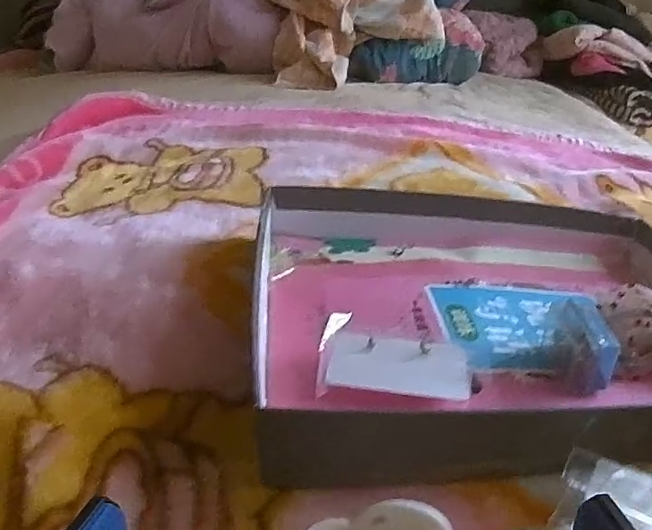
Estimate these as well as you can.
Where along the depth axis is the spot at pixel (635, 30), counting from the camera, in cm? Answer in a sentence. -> The camera is separated from the spot at pixel (635, 30) by 157.0 centimeters.
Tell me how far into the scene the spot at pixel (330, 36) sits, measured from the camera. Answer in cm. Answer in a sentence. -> The estimated depth of the spot at pixel (330, 36) from the camera is 113.1 centimeters.
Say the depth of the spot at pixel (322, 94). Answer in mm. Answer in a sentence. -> The spot at pixel (322, 94) sits 1014 millimeters from the camera.
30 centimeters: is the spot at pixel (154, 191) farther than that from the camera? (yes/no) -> Yes
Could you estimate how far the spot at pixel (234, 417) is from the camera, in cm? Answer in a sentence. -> From where the picture was taken, the spot at pixel (234, 417) is about 23.0 centimeters away.
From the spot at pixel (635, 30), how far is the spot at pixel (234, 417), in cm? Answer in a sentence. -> The distance of the spot at pixel (635, 30) from the spot at pixel (234, 417) is about 195.4 centimeters.
